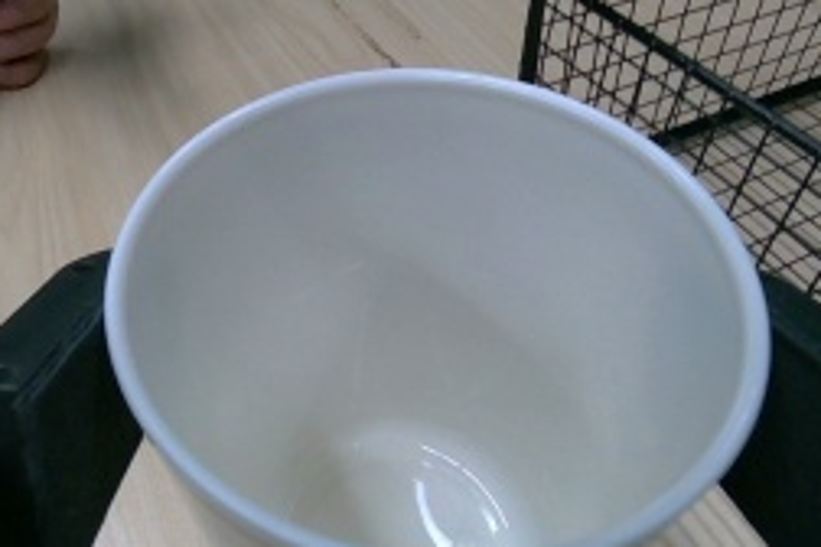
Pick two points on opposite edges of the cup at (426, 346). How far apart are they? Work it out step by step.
Actual size ≈ 5.9 cm
Opposite edges: (112, 346), (770, 346)
Size in pixels = 770 - 112 = 658 px
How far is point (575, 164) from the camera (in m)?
0.086
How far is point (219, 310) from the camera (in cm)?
9.1
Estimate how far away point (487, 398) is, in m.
0.120
